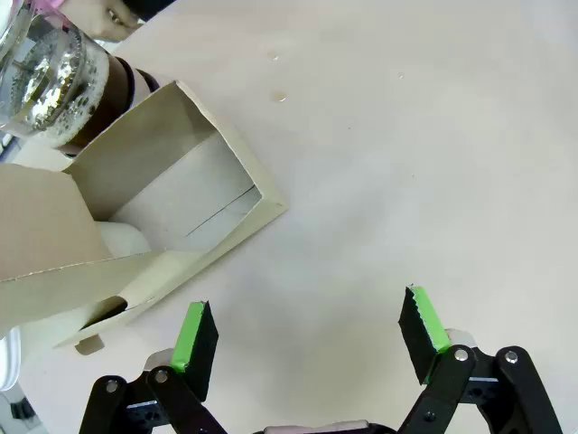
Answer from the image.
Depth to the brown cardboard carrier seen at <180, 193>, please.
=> 25.5 cm
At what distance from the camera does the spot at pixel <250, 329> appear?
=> 24.1 cm
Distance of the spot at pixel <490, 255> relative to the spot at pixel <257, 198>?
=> 18.6 cm
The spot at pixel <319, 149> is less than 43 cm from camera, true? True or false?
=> True
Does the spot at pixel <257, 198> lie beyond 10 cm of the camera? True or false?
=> True
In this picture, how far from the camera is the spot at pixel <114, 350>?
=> 25.7 cm
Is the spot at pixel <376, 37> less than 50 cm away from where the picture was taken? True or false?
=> True
